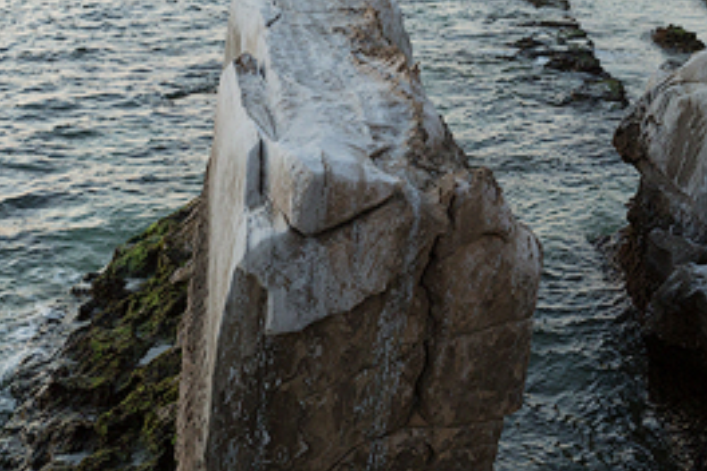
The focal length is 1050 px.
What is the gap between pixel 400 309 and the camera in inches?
183

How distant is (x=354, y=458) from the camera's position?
4873 mm

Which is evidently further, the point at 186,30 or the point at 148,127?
the point at 186,30

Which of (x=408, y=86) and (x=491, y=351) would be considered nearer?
(x=491, y=351)

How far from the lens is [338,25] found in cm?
713

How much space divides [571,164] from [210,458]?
8.17m

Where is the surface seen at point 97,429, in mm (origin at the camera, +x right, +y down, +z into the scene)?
(-1724, 1305, 7030)

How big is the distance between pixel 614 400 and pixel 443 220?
12.2ft

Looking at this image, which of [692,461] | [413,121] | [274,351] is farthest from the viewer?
[692,461]

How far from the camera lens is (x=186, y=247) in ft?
29.0

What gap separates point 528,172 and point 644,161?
2.77 m

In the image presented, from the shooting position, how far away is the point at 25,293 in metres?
9.64

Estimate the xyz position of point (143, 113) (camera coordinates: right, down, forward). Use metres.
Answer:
(-2.83, -1.64, 13.97)

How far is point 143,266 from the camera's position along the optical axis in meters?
9.34

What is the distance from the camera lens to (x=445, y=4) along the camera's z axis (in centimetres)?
1887

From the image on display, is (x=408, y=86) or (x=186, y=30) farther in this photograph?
(x=186, y=30)

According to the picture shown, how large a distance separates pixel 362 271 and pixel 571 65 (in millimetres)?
11565

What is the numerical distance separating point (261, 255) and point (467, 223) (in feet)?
3.11

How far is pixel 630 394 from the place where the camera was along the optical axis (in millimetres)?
7823

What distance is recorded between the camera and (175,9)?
18870 millimetres

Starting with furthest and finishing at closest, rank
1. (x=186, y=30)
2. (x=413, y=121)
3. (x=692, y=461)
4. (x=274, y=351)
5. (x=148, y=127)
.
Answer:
(x=186, y=30), (x=148, y=127), (x=692, y=461), (x=413, y=121), (x=274, y=351)

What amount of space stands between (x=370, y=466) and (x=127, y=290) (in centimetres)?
469

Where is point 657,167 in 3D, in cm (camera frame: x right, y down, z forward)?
(254, -58, 889)
